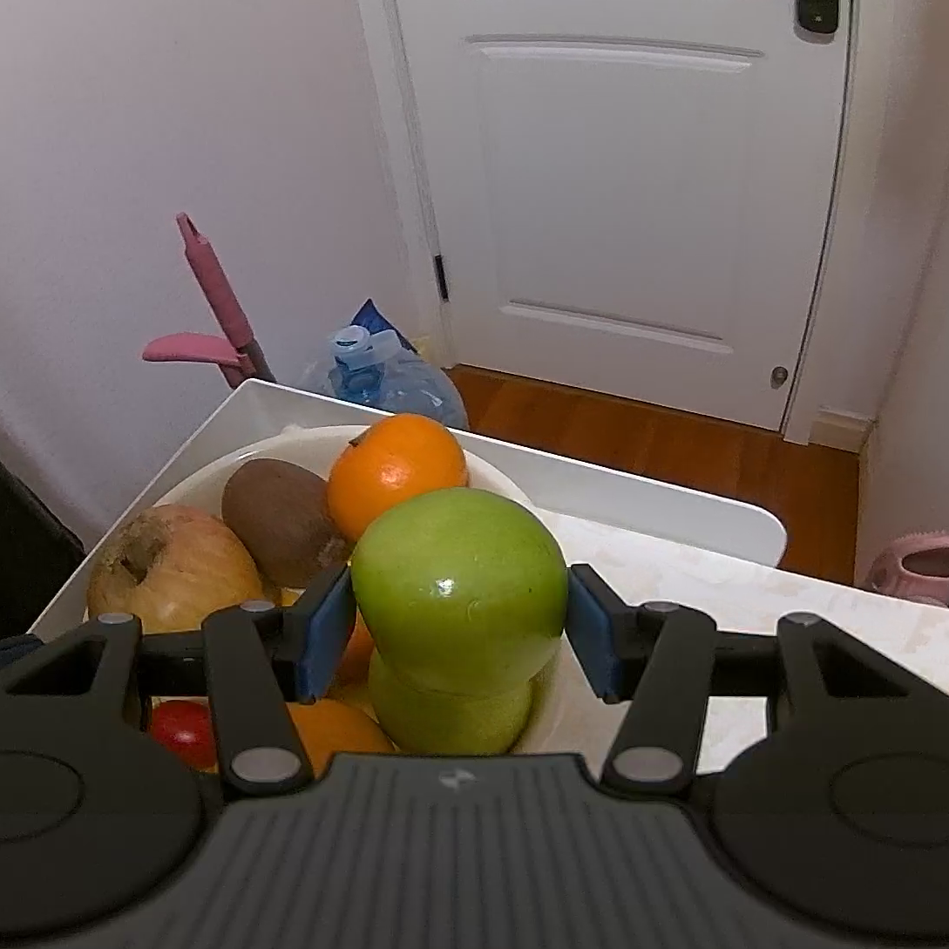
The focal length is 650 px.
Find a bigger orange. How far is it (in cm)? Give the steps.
Location: (399, 458)
Edges: (327, 501), (453, 437)
Size in pixels = sqrt((453 - 327)^2 + (501 - 437)^2) = 141 px
Real size ≈ 5.6 cm
Depth = focal length * real size / size in pixels = 650 * 5.6 / 141 = 25.8 cm
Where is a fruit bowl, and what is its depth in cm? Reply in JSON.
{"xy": [316, 447], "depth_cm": 30.0}
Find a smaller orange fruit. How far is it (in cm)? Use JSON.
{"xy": [331, 726], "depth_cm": 17.9}
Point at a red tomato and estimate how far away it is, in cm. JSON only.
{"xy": [181, 726], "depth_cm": 20.4}
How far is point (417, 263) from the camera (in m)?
1.38
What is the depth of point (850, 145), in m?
0.81
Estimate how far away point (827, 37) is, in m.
0.71
